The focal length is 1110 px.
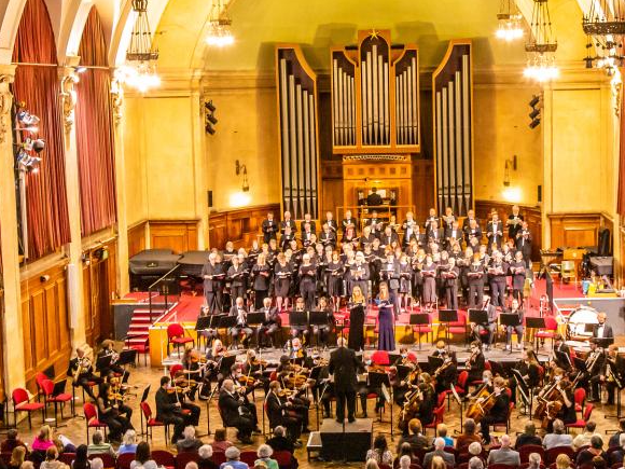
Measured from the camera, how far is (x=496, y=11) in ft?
102

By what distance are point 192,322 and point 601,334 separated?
867cm

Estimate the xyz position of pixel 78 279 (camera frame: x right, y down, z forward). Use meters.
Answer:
(-4.87, 0.94, 23.32)

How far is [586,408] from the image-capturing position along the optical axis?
16.8 meters

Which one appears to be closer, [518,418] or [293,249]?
[518,418]

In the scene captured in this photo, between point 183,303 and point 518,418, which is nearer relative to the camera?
point 518,418

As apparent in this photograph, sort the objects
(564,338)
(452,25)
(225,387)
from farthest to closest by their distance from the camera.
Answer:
(452,25)
(564,338)
(225,387)

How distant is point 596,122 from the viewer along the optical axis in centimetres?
2866

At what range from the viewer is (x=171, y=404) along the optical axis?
17.8 m

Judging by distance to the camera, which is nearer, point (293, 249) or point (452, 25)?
point (293, 249)

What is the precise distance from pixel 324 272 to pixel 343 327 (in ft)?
5.24

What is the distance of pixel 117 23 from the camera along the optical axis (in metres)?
25.8

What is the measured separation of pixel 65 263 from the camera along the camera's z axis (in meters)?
23.0

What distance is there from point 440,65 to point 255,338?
12803mm

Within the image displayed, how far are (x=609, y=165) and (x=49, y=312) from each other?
1427cm

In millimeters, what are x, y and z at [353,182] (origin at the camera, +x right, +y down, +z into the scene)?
(1216, -1512, 32443)

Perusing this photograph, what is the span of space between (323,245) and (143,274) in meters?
4.57

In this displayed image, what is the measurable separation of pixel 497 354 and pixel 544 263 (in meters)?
7.41

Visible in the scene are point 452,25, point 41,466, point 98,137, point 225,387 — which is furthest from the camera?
point 452,25

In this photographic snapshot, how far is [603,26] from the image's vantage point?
684 inches

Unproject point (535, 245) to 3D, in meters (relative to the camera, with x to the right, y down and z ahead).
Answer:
(6.17, 0.30, 30.58)

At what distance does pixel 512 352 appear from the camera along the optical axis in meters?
21.6

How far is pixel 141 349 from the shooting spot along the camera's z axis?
24.3m
